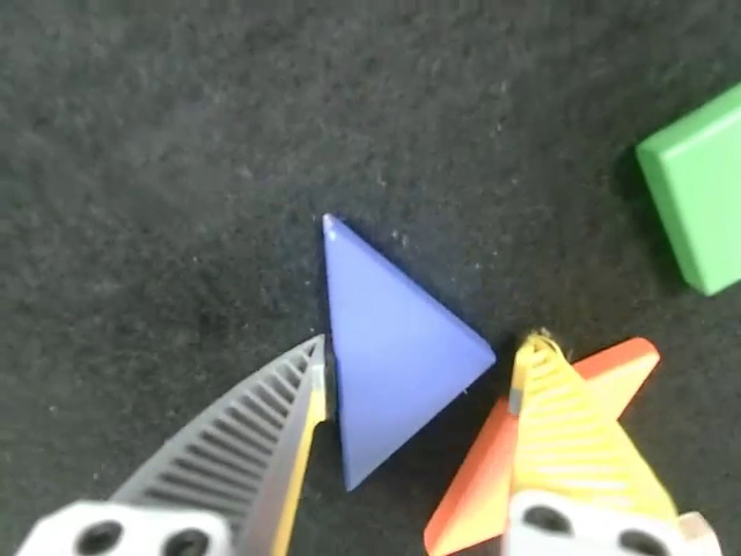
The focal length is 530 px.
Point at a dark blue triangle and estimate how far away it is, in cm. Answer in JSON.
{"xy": [389, 348], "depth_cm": 10.7}
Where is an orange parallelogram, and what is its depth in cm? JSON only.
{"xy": [469, 494], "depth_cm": 12.3}
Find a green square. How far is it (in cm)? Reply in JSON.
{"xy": [702, 192], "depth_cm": 9.6}
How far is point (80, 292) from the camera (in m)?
0.105
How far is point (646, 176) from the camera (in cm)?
10.1
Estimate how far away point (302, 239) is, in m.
0.104
